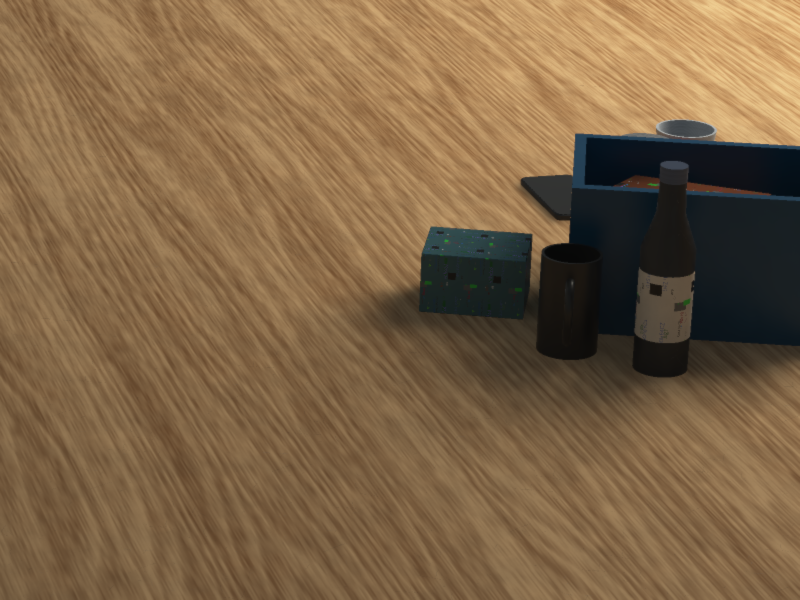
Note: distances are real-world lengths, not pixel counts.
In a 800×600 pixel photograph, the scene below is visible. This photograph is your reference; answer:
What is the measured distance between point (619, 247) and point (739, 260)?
0.436 ft

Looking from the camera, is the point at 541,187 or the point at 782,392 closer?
the point at 782,392

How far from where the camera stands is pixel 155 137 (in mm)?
3846

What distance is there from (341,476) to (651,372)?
1.432 feet

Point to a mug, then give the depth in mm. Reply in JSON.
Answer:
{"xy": [569, 301], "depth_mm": 3100}

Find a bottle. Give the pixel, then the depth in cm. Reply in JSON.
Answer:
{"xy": [666, 281], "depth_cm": 308.3}

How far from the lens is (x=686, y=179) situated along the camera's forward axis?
3.065m

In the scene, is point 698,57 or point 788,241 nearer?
point 788,241

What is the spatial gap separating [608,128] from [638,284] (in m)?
0.872

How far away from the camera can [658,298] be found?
3092 millimetres

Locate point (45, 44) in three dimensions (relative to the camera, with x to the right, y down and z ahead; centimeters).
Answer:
(-51.9, -37.4, 424.1)

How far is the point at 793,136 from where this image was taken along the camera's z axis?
12.966ft

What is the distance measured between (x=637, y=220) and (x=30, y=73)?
1228 millimetres

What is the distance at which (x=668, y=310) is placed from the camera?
3.095 m

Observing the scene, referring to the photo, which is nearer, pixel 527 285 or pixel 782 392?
pixel 782 392

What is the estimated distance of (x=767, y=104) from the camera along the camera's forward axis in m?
4.089

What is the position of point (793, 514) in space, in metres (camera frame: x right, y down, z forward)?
(0.381, 0.208, 2.807)

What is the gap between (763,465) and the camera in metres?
2.914

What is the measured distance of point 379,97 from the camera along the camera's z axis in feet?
13.297
